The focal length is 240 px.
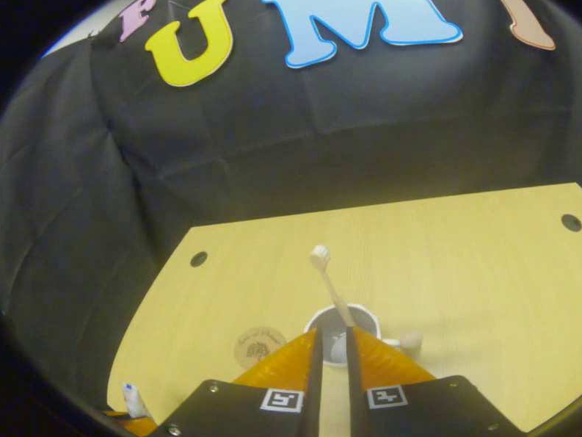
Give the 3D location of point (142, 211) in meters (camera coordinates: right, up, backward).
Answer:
(-0.655, 0.034, -0.880)

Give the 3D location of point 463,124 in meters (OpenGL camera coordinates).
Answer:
(0.330, 0.218, -0.336)

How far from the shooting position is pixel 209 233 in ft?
2.168

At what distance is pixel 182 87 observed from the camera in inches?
19.38

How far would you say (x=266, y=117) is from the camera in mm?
495

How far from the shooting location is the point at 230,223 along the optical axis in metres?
0.659

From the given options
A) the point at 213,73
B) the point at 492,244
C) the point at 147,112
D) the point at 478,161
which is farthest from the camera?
the point at 147,112

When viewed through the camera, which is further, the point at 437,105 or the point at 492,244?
the point at 437,105

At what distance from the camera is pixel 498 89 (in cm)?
24.7

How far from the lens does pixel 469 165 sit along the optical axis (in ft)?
1.269

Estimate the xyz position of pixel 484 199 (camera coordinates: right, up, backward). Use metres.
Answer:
(0.410, 0.050, -0.375)

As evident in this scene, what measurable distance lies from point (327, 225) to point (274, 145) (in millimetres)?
248

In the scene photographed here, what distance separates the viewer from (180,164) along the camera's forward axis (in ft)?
2.169

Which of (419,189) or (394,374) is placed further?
(419,189)

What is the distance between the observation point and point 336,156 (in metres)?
0.494

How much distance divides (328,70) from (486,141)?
14.43 inches

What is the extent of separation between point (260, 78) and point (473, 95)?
44.4 centimetres

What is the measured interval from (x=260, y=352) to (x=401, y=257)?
0.949 feet

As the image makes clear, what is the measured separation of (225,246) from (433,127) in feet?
1.846

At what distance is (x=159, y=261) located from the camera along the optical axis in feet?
3.460

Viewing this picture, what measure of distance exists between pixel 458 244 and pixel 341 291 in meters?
0.223

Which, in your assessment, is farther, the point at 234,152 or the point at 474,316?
the point at 234,152

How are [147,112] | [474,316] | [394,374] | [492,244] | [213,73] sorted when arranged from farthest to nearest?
[147,112] → [213,73] → [492,244] → [474,316] → [394,374]
